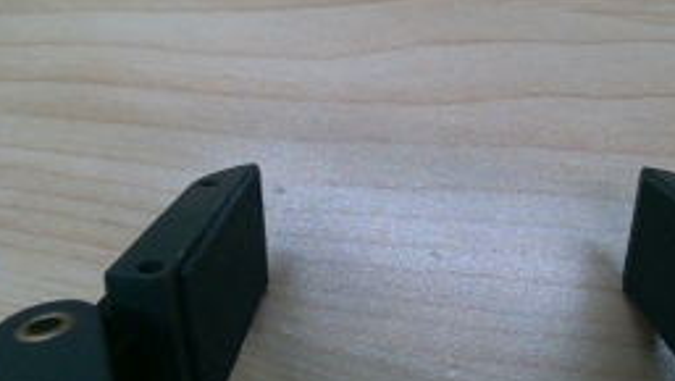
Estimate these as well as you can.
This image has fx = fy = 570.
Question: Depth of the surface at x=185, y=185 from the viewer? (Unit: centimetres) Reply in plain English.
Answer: I'd estimate 12 cm.

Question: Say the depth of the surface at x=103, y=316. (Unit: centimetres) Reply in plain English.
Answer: Depth: 7 cm.

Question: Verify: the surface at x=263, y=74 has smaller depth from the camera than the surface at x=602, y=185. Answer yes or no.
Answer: no

